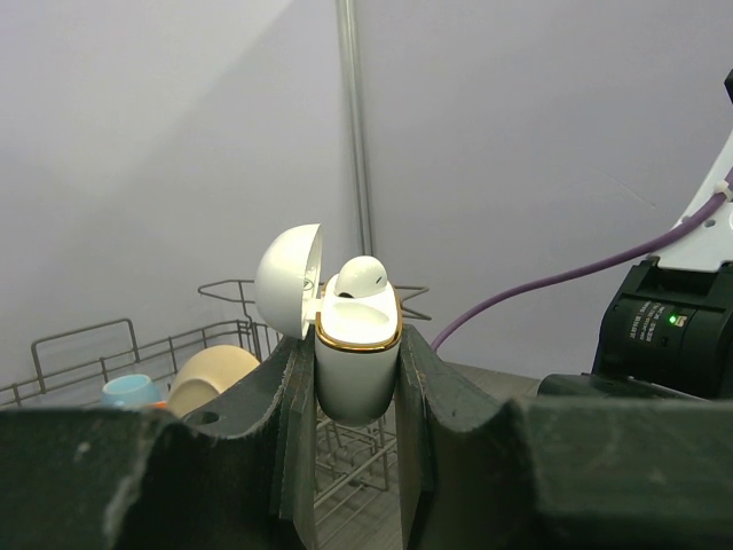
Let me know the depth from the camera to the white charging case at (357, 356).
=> ~10.9 centimeters
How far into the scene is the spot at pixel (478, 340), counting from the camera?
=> ~92.3 centimeters
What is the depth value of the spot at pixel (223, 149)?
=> ~80.2 centimeters
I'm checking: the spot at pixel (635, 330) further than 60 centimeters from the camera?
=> no
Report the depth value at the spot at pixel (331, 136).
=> ~99.5 centimeters
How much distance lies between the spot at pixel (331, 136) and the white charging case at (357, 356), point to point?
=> ~94.8 centimeters
